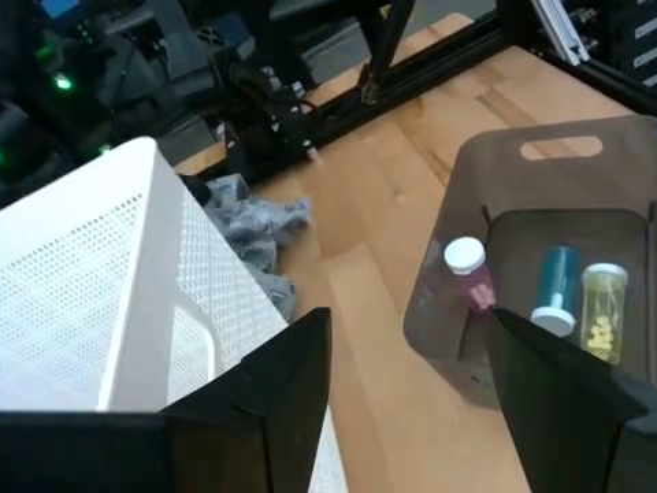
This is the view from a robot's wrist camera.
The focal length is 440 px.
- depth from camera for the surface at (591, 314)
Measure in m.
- The depth is 0.265 m.
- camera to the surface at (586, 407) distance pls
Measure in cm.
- That's 6.3 cm.
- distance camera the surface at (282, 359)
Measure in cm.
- About 7.6 cm from the camera.
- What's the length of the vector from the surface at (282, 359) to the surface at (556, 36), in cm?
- That's roughly 54.8 cm.
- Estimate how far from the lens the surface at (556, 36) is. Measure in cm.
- Estimated at 48.0 cm.
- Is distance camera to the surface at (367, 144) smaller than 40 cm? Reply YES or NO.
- NO
